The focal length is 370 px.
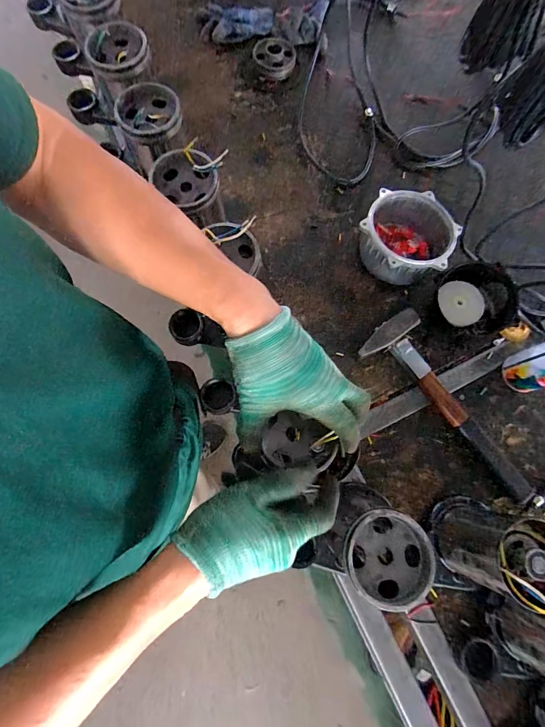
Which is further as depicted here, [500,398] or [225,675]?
[225,675]

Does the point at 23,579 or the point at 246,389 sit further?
the point at 246,389

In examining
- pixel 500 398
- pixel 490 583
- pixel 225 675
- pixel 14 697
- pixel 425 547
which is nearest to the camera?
pixel 14 697

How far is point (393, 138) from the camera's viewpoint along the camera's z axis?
750 millimetres

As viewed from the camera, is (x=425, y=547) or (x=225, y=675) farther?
(x=225, y=675)

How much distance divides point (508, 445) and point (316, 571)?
0.895 meters

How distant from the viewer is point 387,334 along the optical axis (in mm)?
607

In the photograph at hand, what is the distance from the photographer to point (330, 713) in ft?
3.661

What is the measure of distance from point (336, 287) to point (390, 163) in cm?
31.1

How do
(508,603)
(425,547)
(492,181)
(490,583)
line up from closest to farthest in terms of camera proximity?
(425,547) → (490,583) → (508,603) → (492,181)

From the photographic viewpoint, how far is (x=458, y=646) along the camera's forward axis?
0.503 m

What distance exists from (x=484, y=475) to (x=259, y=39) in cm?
95.4

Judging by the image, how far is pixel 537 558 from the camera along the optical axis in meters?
0.401

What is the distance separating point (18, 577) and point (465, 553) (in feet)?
1.616

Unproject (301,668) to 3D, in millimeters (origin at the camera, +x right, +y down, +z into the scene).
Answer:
(92, 972, 1171)

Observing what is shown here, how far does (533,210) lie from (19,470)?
91.2cm

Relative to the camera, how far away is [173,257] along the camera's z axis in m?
0.318

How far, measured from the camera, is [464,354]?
2.066 ft

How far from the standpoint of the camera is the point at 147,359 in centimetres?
34.7

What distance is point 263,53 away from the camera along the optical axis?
0.771m

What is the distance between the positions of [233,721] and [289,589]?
1.275ft

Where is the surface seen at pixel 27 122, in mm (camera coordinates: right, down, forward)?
(-183, -180, 275)

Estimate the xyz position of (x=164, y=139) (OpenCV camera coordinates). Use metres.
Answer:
(-0.151, -0.313, 0.512)
